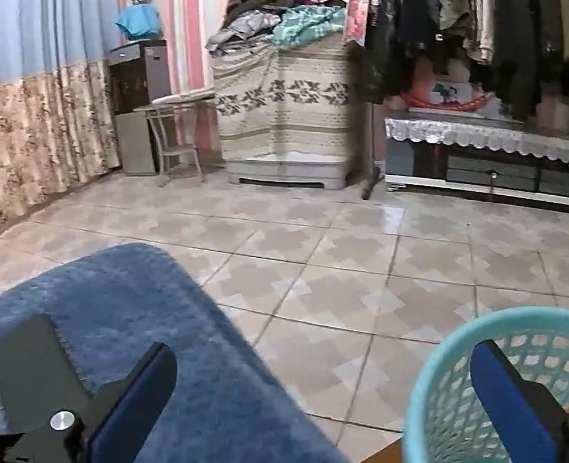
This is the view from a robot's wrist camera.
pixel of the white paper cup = white paper cup not visible
clothes rack pixel = (526, 13)
